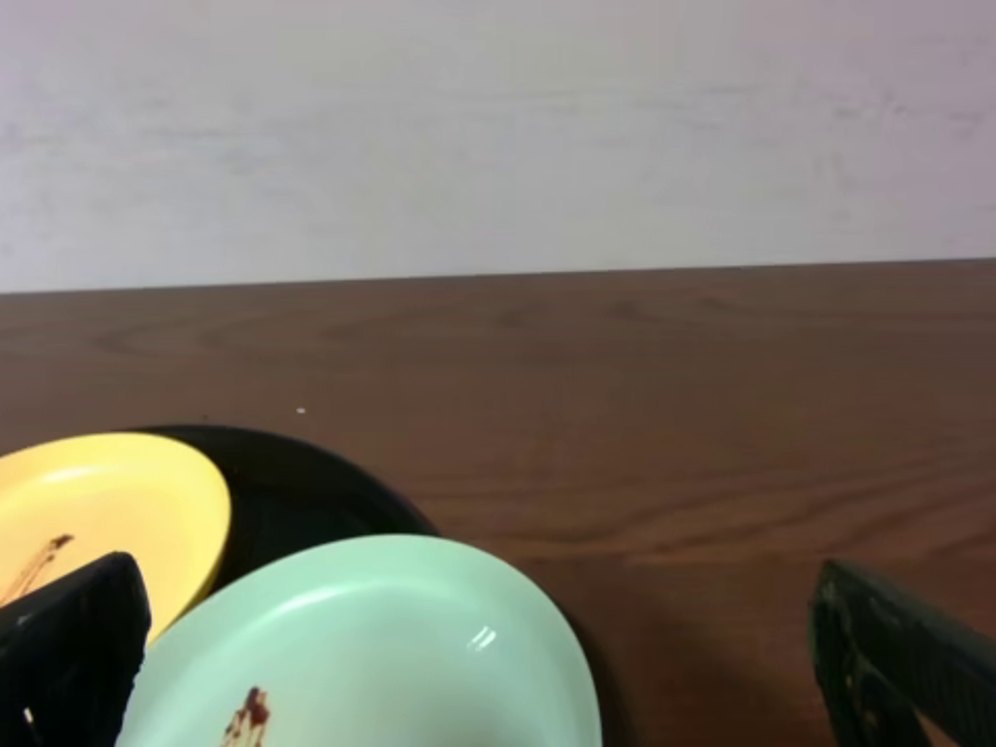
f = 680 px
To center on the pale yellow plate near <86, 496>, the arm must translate left.
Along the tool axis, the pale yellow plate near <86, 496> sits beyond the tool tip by 23.8 centimeters.
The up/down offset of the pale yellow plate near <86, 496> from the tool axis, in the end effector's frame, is 14.9 centimeters down.
